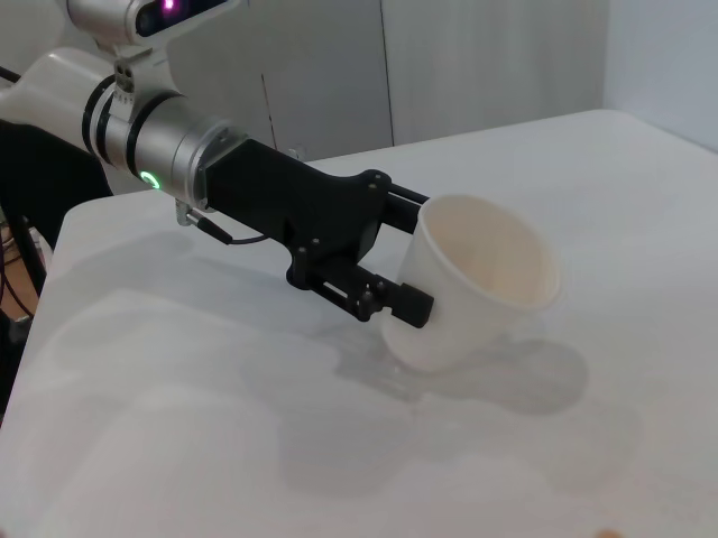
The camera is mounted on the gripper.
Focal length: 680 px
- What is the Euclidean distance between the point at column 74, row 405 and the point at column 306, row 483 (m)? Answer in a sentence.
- The vector from the point at column 74, row 405 to the point at column 306, row 483 has a length of 0.158 m.
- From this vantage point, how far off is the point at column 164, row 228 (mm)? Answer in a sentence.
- In camera coordinates, the point at column 164, row 228 has a depth of 603 mm.
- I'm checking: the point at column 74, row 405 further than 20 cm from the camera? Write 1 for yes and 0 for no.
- 1
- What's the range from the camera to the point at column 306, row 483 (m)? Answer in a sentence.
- From the viewpoint of this photo, the point at column 306, row 483 is 0.337 m away.
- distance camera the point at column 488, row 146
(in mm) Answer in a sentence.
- The camera is separated from the point at column 488, row 146 by 724 mm.
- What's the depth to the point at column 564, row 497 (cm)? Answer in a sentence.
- The point at column 564, row 497 appears at a camera distance of 31.9 cm.
